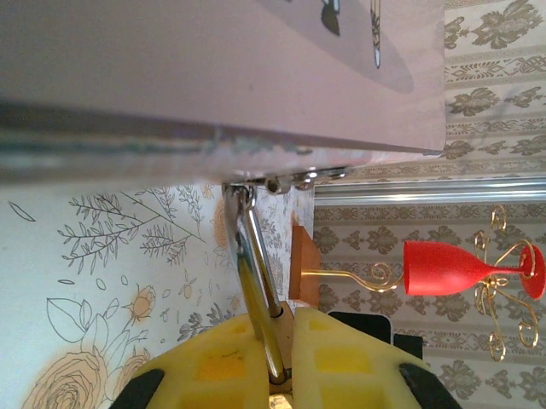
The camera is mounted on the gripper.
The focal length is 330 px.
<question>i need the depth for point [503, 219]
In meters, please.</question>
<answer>That's 0.720 meters.</answer>
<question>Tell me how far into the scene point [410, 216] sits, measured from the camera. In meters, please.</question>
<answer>I'd estimate 0.791 meters.</answer>
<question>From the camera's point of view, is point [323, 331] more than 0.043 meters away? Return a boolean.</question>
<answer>true</answer>
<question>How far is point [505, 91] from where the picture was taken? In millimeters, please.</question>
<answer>The camera is 500 millimeters from point [505, 91].</answer>
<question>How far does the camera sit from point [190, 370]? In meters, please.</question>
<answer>About 0.064 meters.</answer>
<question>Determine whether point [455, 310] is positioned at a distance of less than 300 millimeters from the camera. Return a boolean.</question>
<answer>false</answer>
